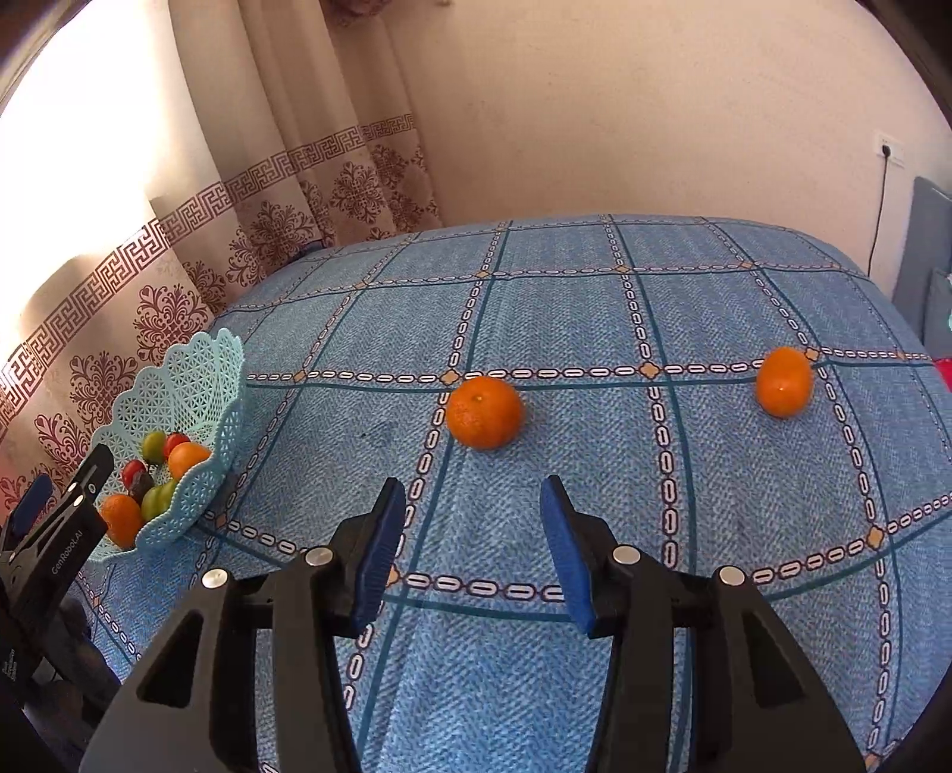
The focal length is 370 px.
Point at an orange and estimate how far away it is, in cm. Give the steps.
Location: (484, 411)
Endpoints: (447, 404), (521, 422)
Apparent size = √((521 − 447)² + (422 − 404)²) = 76 px
True size ≈ 3.9 cm
Depth = focal length × true size / apparent size = 370 × 3.9 / 76 = 19.0 cm
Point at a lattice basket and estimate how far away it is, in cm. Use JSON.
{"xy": [193, 395], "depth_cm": 26.7}
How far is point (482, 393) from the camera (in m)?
0.18
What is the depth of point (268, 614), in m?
0.06
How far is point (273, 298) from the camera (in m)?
0.41
